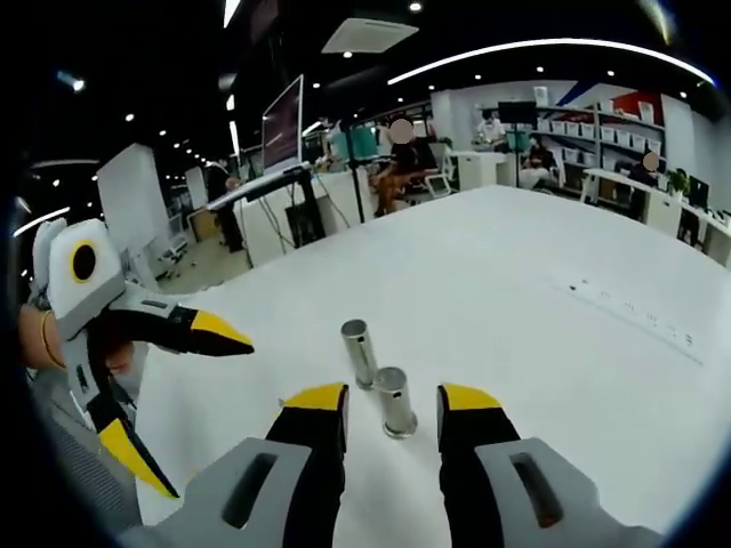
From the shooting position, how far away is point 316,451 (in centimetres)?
6.0

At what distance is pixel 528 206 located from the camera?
0.580m

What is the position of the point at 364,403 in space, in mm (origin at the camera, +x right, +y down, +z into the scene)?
(-13, 102, 180)

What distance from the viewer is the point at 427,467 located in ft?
0.406

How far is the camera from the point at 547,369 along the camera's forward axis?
0.168 meters

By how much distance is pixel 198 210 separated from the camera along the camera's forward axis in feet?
11.273

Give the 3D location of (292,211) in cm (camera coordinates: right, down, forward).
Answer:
(-78.0, -59.4, 199.6)

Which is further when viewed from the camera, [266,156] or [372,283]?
[266,156]

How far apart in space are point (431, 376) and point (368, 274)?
0.674 ft

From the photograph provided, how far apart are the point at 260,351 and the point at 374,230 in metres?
0.370

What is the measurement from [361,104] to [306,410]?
6.213 ft

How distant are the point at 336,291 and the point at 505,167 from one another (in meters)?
3.892

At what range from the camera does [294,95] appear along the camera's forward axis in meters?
0.454

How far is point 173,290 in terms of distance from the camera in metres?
2.299

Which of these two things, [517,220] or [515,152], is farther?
[515,152]

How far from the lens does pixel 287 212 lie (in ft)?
6.223

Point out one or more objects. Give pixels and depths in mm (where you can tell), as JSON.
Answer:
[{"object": "seated person", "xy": [400, 159], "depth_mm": 2144}, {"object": "desk", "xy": [274, 188]}, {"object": "dark monitor", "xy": [283, 120], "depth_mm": 519}, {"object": "bare pin", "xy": [395, 405], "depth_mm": 125}]

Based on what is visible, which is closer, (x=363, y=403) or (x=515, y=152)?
(x=363, y=403)
